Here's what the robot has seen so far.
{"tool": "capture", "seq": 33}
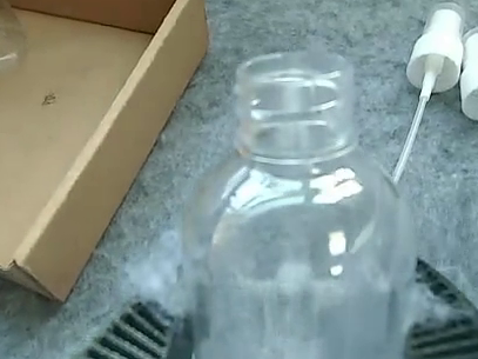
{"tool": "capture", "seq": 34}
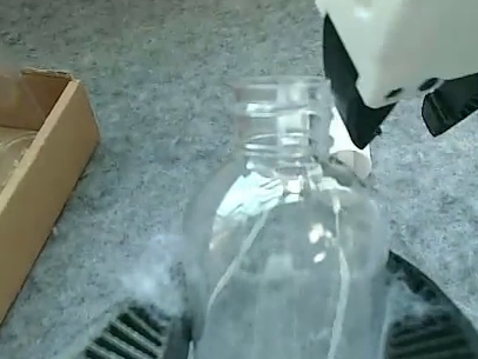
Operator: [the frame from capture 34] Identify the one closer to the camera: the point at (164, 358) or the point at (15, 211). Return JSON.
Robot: {"value": "point at (164, 358)"}
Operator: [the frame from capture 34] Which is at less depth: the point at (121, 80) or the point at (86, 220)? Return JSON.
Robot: {"value": "point at (86, 220)"}
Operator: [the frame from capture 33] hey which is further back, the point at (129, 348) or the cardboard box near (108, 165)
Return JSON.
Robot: {"value": "cardboard box near (108, 165)"}
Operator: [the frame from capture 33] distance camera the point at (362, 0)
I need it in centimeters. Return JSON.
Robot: {"value_cm": 28.7}
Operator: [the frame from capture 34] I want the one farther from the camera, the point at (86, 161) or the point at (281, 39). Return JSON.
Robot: {"value": "point at (281, 39)"}
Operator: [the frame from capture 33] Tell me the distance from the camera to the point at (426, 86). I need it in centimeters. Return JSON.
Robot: {"value_cm": 24.0}
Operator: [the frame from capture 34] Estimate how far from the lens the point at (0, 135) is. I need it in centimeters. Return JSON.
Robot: {"value_cm": 29.2}
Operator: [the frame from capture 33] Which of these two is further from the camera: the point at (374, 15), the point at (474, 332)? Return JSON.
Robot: {"value": "point at (374, 15)"}
